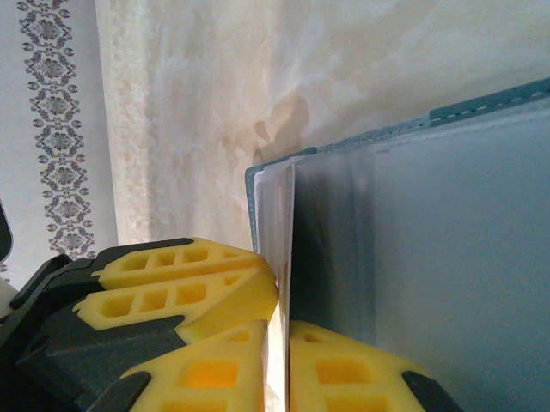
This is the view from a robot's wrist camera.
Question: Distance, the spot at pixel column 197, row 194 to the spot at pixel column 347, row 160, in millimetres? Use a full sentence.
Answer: The actual distance between the spot at pixel column 197, row 194 and the spot at pixel column 347, row 160 is close to 147 mm.

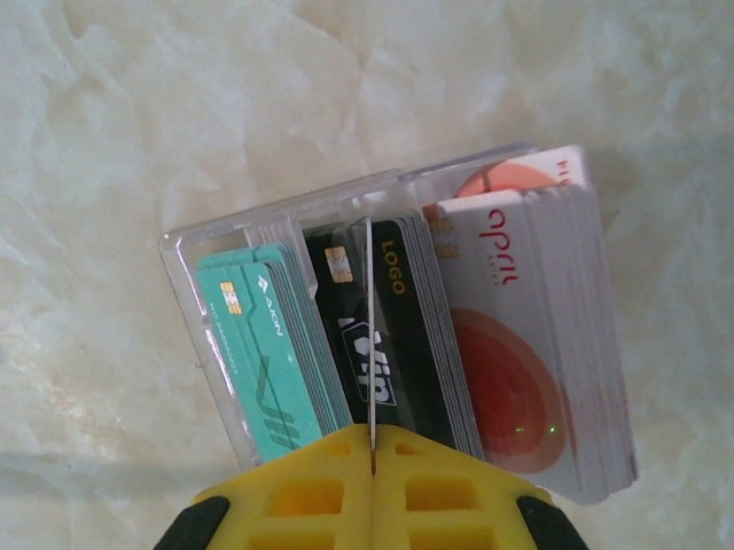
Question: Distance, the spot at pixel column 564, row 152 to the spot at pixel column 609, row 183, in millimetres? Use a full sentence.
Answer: The actual distance between the spot at pixel column 564, row 152 and the spot at pixel column 609, row 183 is close to 103 mm.

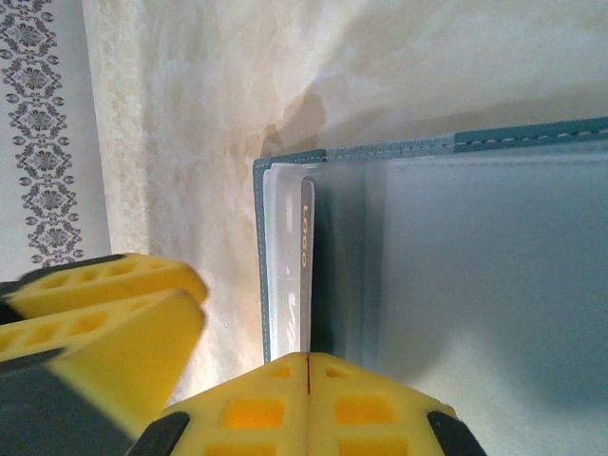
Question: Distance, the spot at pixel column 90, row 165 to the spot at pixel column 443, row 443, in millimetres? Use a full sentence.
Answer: The actual distance between the spot at pixel column 90, row 165 and the spot at pixel column 443, row 443 is close to 665 mm.

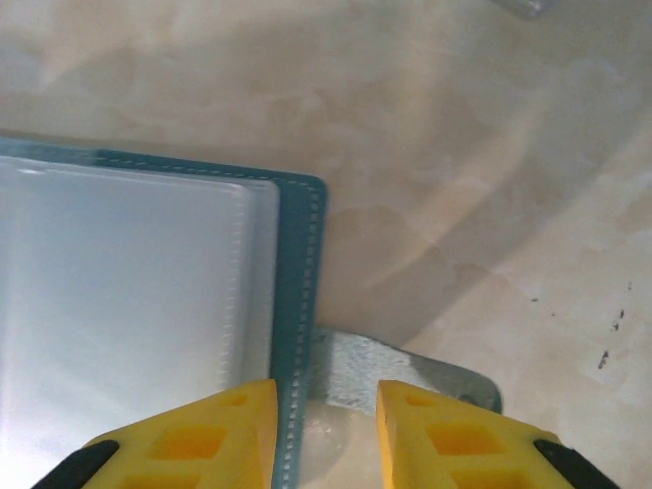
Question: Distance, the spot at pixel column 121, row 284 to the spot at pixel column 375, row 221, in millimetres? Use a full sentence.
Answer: The actual distance between the spot at pixel column 121, row 284 and the spot at pixel column 375, row 221 is close to 68 mm.

